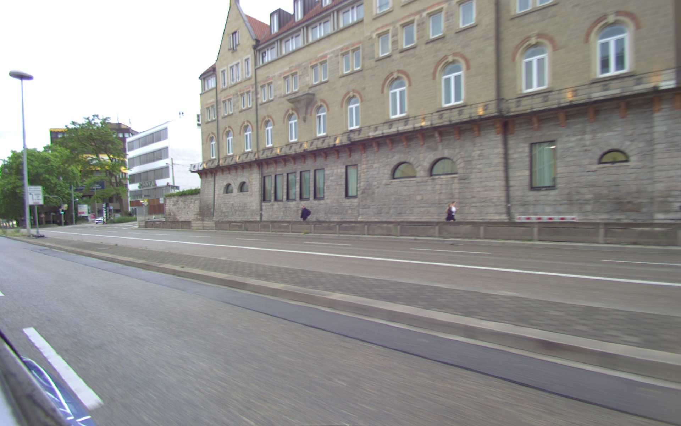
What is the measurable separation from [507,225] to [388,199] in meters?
8.62

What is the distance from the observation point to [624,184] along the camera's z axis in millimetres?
15379

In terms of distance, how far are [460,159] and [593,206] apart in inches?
253

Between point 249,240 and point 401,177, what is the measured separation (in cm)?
1012

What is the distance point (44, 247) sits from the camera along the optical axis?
18.9 m

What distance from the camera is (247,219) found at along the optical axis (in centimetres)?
3319

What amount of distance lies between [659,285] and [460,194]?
43.9 ft

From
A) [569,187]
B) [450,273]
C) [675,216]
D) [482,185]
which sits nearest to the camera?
[450,273]

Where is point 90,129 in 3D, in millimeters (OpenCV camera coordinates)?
(-39738, -12989, 57608)

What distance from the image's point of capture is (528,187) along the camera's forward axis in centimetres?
1784

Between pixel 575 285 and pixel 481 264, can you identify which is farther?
pixel 481 264

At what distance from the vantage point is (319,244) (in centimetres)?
1691

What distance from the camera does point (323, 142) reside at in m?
27.3

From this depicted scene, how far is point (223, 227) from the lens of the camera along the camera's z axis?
29.5 m

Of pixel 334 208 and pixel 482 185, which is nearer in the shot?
pixel 482 185

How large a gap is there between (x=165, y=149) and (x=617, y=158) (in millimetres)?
63534

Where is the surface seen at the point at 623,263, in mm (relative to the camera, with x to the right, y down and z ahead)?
(7485, 1293, 9182)

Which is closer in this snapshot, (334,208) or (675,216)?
(675,216)

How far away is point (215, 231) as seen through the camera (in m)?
30.2

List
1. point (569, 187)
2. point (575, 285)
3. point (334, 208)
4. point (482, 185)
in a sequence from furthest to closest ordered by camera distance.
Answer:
point (334, 208) → point (482, 185) → point (569, 187) → point (575, 285)

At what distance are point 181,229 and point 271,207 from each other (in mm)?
10099

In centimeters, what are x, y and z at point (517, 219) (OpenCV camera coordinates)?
(932, 37, 1809)

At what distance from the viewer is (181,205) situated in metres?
43.1
